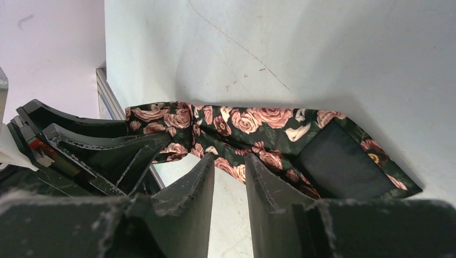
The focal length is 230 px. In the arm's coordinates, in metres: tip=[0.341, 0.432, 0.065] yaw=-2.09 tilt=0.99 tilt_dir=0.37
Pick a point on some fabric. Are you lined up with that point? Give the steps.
Fabric: at (230, 131)
Where the gripper would land if lowered straight down: (276, 139)
Error right in the picture ~ -0.054 m
Error up in the picture ~ -0.008 m (measured in the arm's xy plane; from this camera angle, the point appears above the landing spot)
Picture right, in the arm's axes = (cos(yaw), sin(yaw)) = (cos(-2.09), sin(-2.09)) = (-0.496, -0.868)
Picture up, in the arm's axes = (-sin(yaw), cos(yaw)) = (0.868, -0.496)
Move = error right * picture right + error up * picture up = -0.054 * (-0.496, -0.868) + (-0.008) * (0.868, -0.496) = (0.020, 0.051) m
Goal = tip + move = (0.341, 0.432) + (0.020, 0.051) = (0.361, 0.483) m
Distance to move = sqrt(0.020**2 + 0.051**2) = 0.055 m
Lined up (within 0.02 m)? 0.055 >= 0.02, so no
